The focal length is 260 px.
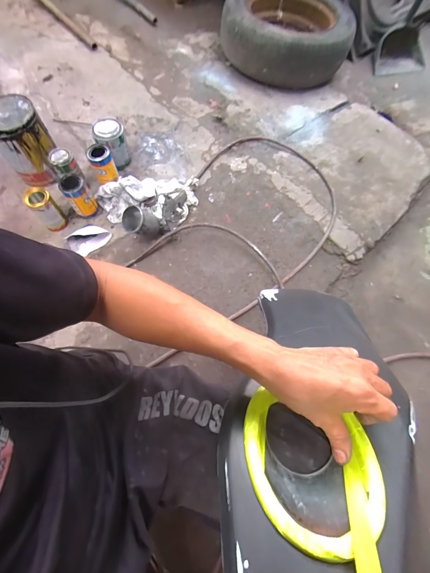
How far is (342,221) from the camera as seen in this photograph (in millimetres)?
916

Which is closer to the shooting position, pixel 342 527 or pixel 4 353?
pixel 4 353

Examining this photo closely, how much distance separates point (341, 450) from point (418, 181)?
1128 millimetres

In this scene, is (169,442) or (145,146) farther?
(145,146)

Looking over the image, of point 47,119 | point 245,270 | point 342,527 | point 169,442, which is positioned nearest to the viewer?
point 342,527

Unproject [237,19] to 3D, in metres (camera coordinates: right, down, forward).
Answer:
(0.092, -1.101, 1.042)

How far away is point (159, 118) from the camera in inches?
41.58

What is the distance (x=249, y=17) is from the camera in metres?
1.022

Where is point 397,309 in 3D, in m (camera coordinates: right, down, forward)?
(0.594, 0.074, 0.867)

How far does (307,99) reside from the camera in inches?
45.27

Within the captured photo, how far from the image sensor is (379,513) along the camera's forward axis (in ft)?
0.819

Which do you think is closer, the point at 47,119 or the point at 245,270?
the point at 245,270

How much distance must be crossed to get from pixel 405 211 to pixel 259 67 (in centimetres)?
90.9

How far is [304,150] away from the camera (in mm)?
1035

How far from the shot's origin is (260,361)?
0.960 feet

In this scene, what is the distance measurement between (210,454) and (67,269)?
0.275 meters

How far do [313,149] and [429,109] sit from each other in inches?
28.19

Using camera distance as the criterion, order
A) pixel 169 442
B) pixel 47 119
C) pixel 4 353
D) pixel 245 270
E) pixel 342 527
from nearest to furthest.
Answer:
pixel 4 353 < pixel 342 527 < pixel 169 442 < pixel 245 270 < pixel 47 119

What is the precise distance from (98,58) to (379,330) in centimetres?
172.7

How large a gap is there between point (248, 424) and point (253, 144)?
99.7cm

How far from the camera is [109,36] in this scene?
1.286 m

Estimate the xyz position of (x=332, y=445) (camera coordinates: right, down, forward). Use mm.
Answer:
(132, 177, 302)

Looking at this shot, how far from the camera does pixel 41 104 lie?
105.5cm
